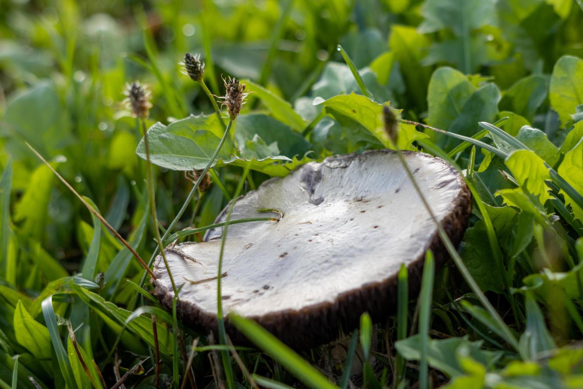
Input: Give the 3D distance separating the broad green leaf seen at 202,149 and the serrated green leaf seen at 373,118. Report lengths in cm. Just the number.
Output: 6.4
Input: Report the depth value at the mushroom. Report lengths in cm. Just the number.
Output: 23.9
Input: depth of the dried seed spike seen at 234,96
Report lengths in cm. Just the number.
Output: 25.0
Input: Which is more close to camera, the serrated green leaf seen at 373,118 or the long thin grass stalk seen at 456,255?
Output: long thin grass stalk
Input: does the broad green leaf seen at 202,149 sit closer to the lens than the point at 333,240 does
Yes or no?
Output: no
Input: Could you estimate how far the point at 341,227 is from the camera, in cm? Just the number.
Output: 24.6
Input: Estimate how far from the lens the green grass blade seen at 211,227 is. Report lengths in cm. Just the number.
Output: 26.4
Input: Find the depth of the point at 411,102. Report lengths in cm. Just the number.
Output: 36.9
